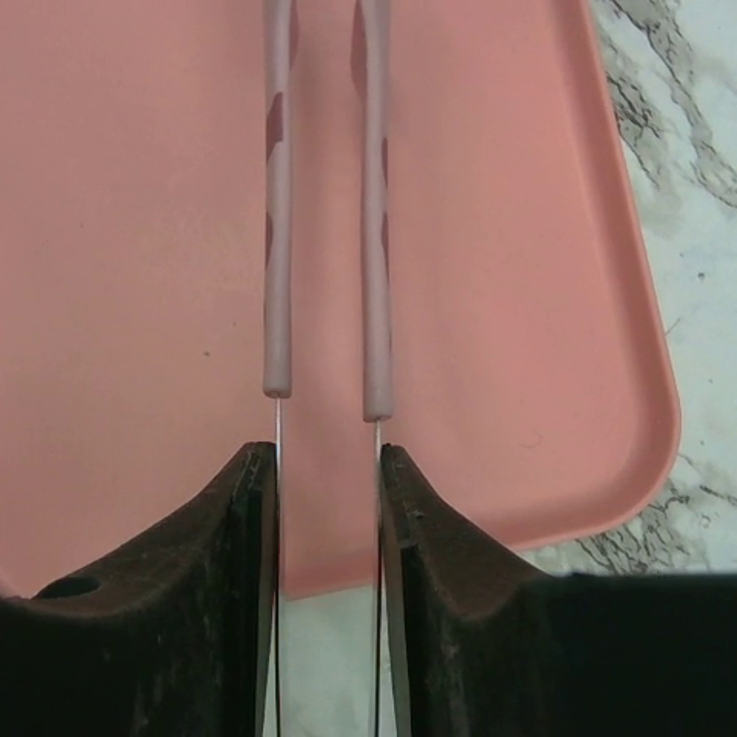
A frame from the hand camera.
How much farther forward along the tool axis is the pink tray at pixel (x=62, y=116) than the fingertips?
Options: 6.7 centimetres | 11.3 centimetres | 19.0 centimetres | 32.0 centimetres
Answer: 11.3 centimetres
Is the pink tray at pixel (x=62, y=116) right of the gripper or left of it?
Options: left | right
Answer: left
